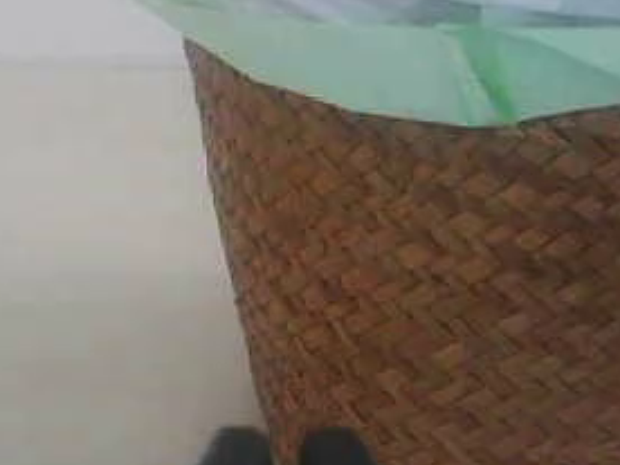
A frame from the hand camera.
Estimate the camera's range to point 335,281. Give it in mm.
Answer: It's about 269 millimetres away.
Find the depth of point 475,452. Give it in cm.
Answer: Approximately 28.2 centimetres.
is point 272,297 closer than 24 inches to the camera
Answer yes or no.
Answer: yes
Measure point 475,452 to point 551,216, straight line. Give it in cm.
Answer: I'd say 7.7 centimetres.
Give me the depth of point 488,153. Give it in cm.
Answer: Close to 22.8 centimetres.
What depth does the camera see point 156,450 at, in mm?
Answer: Roughly 388 millimetres.
